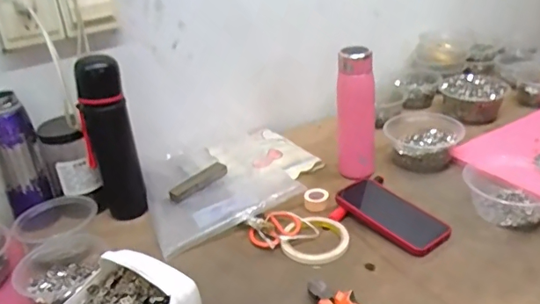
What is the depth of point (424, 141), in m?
0.88
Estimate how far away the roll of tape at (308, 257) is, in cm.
72.6
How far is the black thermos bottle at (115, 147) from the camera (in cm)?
78.2
